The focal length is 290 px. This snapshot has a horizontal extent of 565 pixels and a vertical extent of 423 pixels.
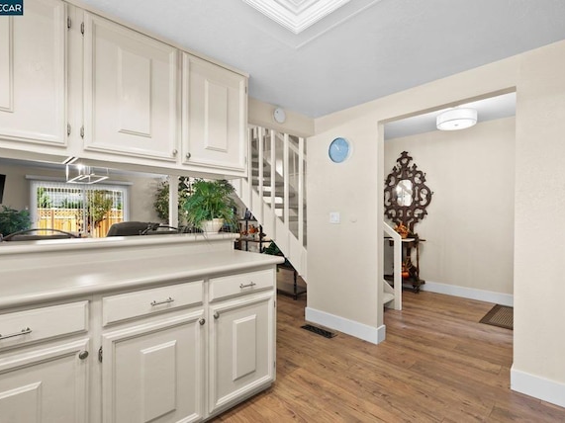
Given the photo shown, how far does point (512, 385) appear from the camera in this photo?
203cm

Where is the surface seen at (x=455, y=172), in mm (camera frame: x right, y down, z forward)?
(2525, -573, 4300)

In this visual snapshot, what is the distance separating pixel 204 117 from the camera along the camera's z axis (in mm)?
1951

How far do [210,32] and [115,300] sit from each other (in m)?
1.55

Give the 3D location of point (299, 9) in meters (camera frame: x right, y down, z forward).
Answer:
(0.09, -1.12, 1.62)

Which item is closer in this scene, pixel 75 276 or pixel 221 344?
pixel 75 276

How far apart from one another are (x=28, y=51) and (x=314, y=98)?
2.03m

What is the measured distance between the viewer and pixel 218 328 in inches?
65.8

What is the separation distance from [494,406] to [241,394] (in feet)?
5.24

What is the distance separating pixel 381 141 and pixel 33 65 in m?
2.58

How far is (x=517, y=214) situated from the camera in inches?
80.0

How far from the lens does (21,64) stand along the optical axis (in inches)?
52.3

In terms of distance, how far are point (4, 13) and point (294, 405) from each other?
8.43 feet

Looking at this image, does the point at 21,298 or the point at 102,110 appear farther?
the point at 102,110

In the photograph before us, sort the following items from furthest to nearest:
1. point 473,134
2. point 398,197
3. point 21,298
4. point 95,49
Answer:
1. point 398,197
2. point 473,134
3. point 95,49
4. point 21,298

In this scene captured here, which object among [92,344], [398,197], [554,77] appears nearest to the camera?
[92,344]

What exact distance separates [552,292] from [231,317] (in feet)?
6.68

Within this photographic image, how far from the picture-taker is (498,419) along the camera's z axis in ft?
5.76

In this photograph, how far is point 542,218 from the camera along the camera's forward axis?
75.5 inches

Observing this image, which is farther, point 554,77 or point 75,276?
point 554,77

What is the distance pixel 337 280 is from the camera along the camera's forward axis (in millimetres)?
3098

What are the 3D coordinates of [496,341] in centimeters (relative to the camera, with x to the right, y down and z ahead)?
(203, 124, 281)

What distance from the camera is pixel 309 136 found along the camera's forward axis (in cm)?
331
